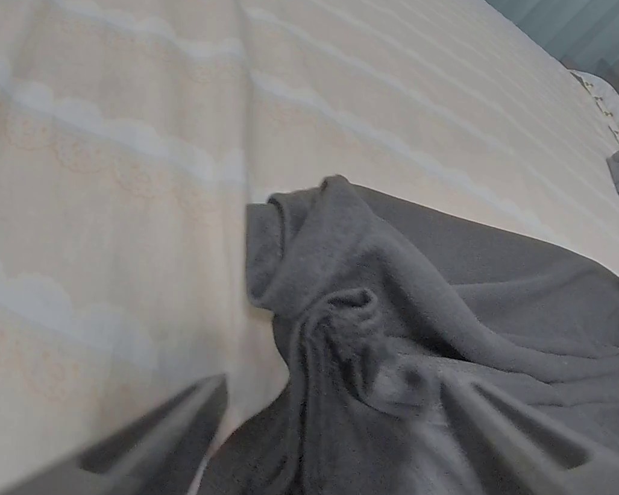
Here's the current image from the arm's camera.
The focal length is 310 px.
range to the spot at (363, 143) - 18 cm
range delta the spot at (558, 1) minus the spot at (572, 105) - 33 cm
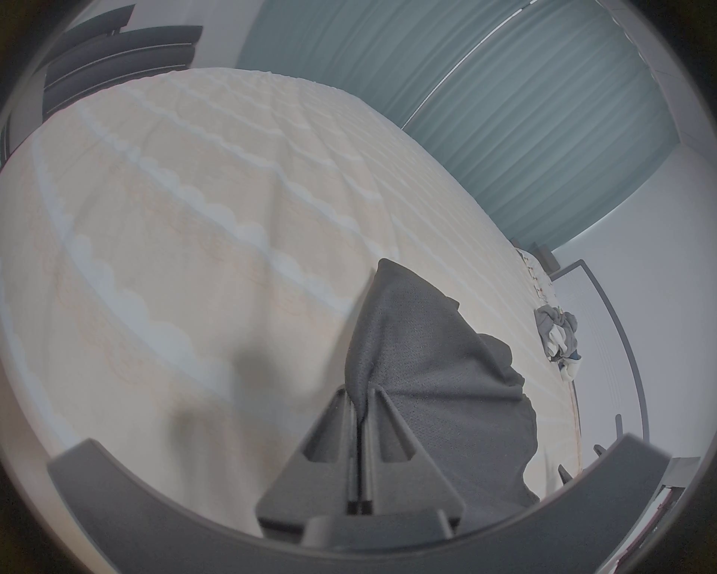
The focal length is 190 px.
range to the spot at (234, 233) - 11 cm
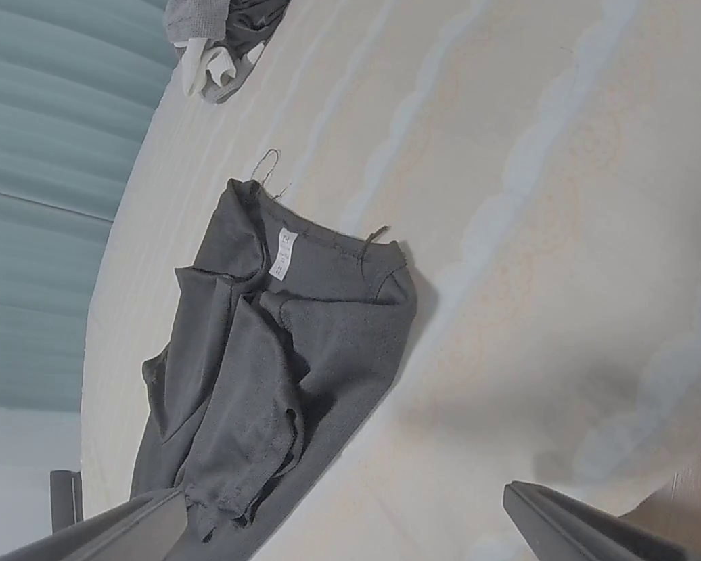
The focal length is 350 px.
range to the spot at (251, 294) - 22 cm
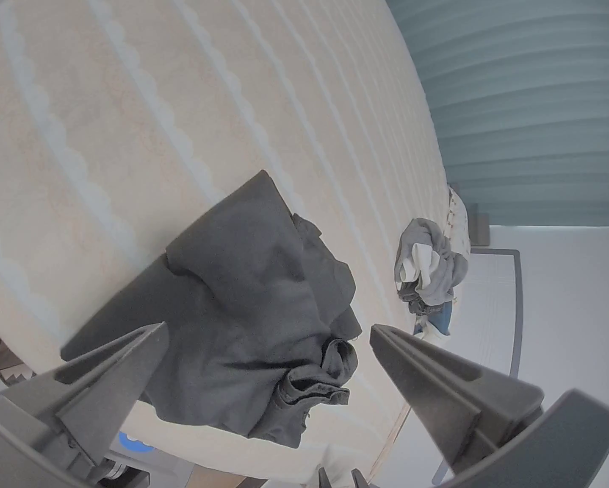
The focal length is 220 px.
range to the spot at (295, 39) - 23 cm
